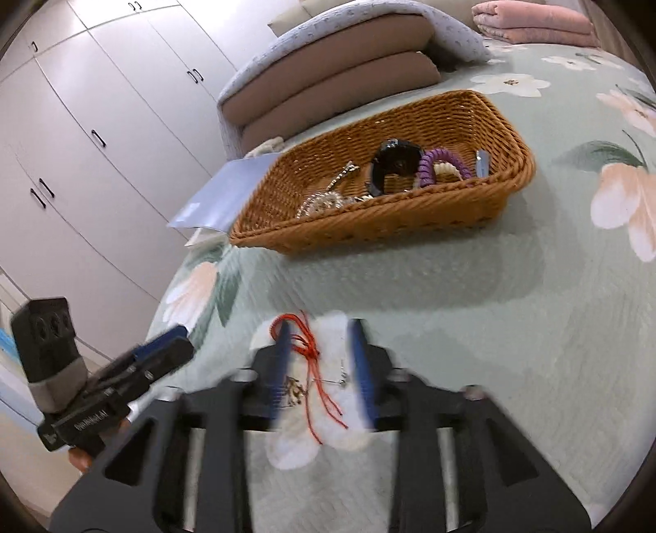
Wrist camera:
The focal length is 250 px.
Prompt: What distance is the bed at 533,308 from the camera at?
Response: 11.7 centimeters

Prompt: What's the distance to the basket at 509,181 from the camera position?
Response: 11.4 centimeters

Prompt: How far away from the viewer does the spot at 299,338 sit?
Response: 20.2 centimeters

Prompt: What is the distance between the camera and the spot at 201,349?
Response: 27.0 centimeters

Prompt: Which sits closer to the camera, the spot at 219,333 or the spot at 465,228, in this frame?
Response: the spot at 465,228

Prompt: Depth order question: does the spot at 310,180 come after the spot at 186,333 going away from the camera?
Response: yes

Prompt: What's the z-distance of the spot at 499,88 from the camera?
Response: 30.2 centimeters

